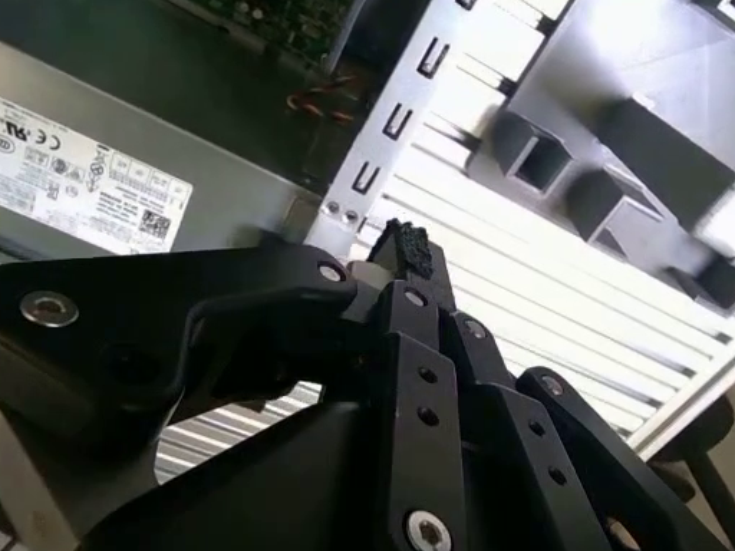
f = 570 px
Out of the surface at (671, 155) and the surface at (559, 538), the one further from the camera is the surface at (671, 155).
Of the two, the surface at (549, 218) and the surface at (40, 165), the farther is the surface at (549, 218).
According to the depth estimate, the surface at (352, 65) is 8in from the camera.
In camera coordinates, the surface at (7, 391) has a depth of 3in.
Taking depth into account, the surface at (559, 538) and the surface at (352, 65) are 6in apart.
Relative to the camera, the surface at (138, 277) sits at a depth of 3in.
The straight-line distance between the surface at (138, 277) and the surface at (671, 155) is 11in.
